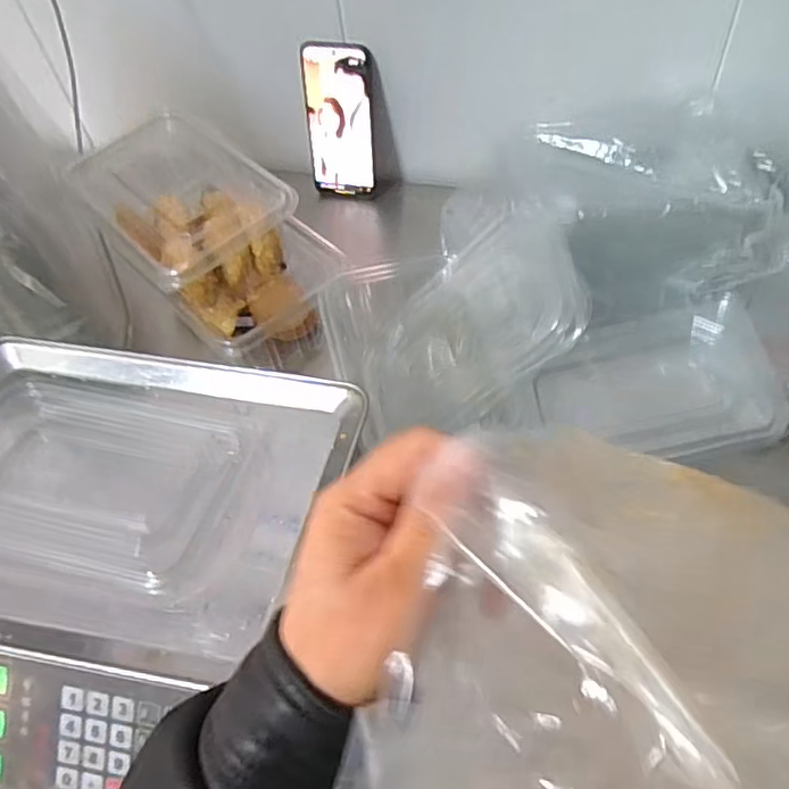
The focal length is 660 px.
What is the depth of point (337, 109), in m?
0.780
